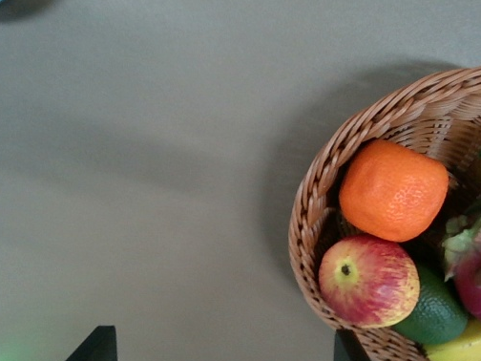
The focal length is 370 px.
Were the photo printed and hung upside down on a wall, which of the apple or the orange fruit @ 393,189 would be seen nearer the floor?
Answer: The orange fruit
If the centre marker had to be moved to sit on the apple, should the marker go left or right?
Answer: Right
